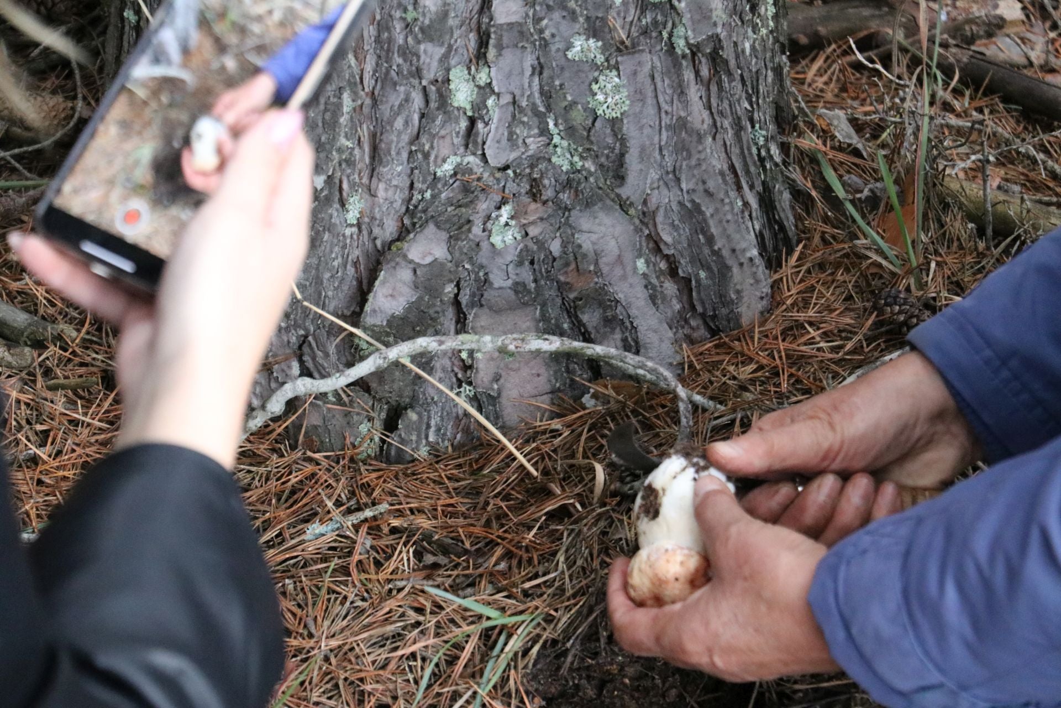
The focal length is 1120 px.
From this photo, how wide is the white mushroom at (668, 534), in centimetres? 4.1 centimetres
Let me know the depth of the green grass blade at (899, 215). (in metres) 0.902 metres
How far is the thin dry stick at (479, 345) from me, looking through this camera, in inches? 32.7 inches
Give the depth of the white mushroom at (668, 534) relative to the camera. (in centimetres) 69.5 centimetres
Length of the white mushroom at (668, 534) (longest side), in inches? 3.8 inches
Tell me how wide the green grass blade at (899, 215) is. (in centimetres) 0.5 centimetres
